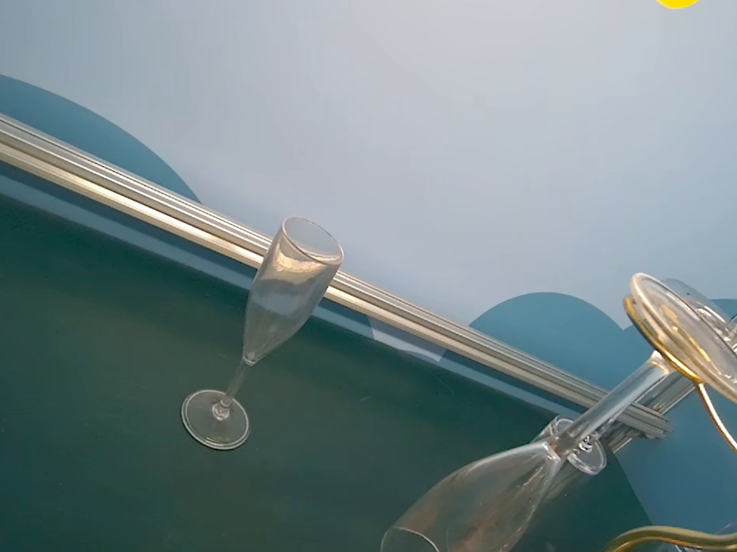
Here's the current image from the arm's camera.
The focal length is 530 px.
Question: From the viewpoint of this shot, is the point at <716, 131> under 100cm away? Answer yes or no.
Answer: Yes.

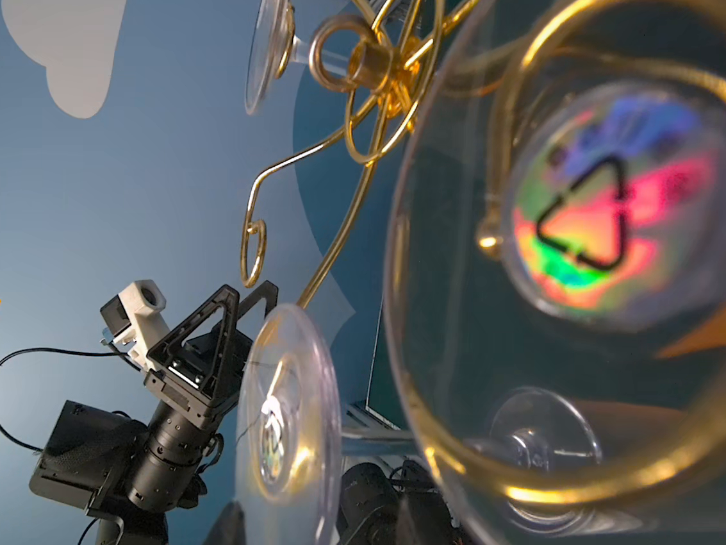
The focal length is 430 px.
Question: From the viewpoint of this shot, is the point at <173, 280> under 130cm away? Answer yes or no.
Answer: Yes.

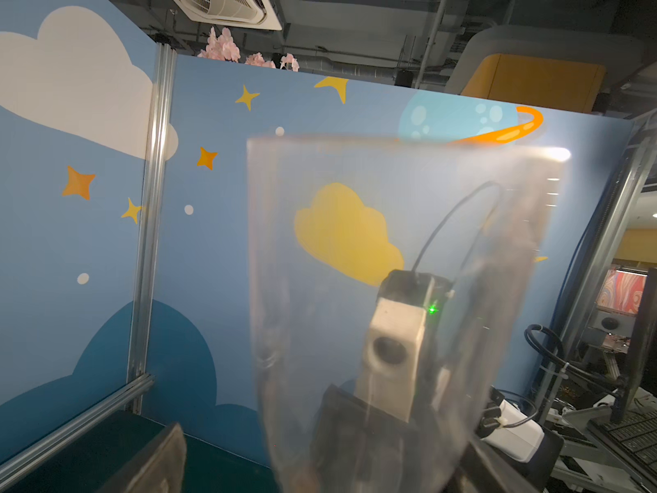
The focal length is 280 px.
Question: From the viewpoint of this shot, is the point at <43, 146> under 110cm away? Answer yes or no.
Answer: Yes.

